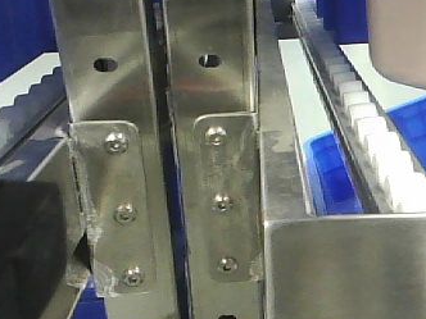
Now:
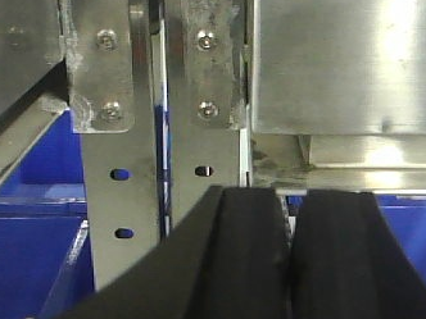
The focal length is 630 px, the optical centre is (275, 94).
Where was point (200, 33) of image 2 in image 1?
[216, 198]
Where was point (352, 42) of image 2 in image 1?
[366, 272]
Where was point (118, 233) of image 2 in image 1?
out of view
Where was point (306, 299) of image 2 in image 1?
on the gripper
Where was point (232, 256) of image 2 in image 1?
on the gripper
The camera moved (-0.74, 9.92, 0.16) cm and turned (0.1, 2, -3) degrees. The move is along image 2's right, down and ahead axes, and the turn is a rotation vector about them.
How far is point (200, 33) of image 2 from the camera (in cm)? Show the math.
In image 1: (216, 198)
Lens distortion: small
Without the rotation = (216, 198) rotated by (-0.1, -2, 3) degrees = (188, 196)
Parallax in y = 196 - 33 = 163 px
Pixels from centre = 196 - 94 = 102 px
Depth = (focal length * move down - pixels from centre * move ahead) / parallax = (630 * 9.92 - 102 * 0.16) / 163 = (6249.6 - 16.32) / 163 = 6233.28 / 163 = 38.2 cm
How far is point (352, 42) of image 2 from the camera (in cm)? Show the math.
In image 1: (366, 272)
Lens distortion: small
Without the rotation = (366, 272) rotated by (-0.1, -2, 3) degrees = (334, 276)
Parallax in y = 276 - 42 = 234 px
Pixels from centre = 276 - 94 = 182 px
Depth = (focal length * move down - pixels from centre * move ahead) / parallax = (630 * 9.92 - 182 * 0.16) / 234 = (6249.6 - 29.12) / 234 = 6220.48 / 234 = 26.6 cm
